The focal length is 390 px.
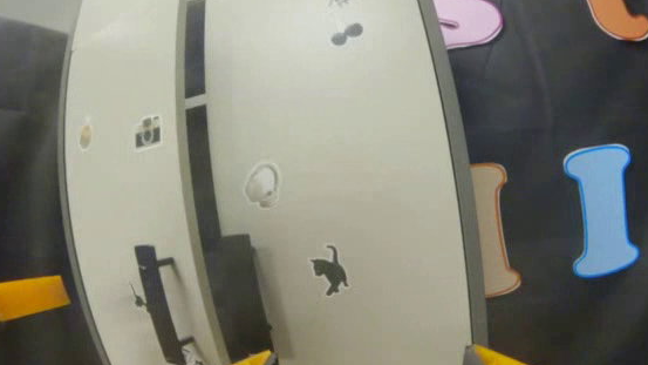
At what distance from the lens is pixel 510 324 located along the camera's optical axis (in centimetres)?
72.1

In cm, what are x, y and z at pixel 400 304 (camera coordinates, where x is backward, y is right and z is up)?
(-36.8, 7.7, -14.3)

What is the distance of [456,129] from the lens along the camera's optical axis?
357mm

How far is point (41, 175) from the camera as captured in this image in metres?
0.712

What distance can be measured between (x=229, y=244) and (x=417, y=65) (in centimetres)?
29.7

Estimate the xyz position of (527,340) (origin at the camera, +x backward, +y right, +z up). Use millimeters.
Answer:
(-706, 459, -410)

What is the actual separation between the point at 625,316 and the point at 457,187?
28.42 inches

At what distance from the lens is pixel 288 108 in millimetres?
407

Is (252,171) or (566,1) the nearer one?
(252,171)

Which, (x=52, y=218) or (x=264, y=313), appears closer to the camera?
(x=264, y=313)

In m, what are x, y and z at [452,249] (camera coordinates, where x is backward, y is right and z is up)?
(-0.354, 0.127, -0.075)

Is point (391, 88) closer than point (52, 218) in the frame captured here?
Yes

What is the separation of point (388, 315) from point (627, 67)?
0.829 meters

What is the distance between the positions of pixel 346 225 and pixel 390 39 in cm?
23.2

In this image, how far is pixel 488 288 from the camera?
0.741 metres

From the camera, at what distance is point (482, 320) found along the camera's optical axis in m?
0.340

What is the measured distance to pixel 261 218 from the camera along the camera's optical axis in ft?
1.345

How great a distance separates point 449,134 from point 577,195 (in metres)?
0.528

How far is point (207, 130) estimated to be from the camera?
43.2 centimetres

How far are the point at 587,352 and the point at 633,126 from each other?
619 mm

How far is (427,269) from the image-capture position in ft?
1.185
